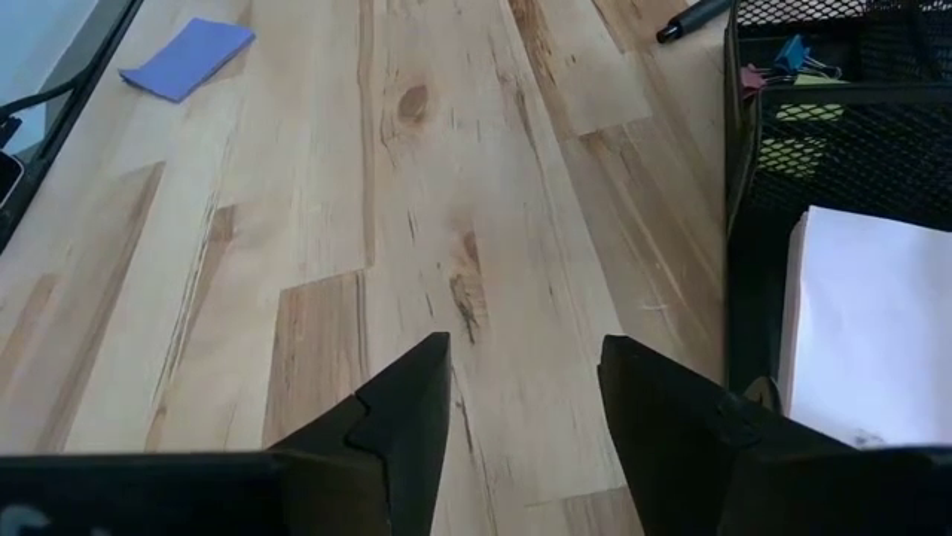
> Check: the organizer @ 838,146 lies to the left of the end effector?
No.
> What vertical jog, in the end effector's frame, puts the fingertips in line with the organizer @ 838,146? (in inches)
Up 1.6in.
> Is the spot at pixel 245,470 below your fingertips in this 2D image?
Yes.
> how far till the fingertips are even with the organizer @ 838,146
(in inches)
1.8in.
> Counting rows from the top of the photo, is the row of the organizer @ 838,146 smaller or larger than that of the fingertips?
Smaller.
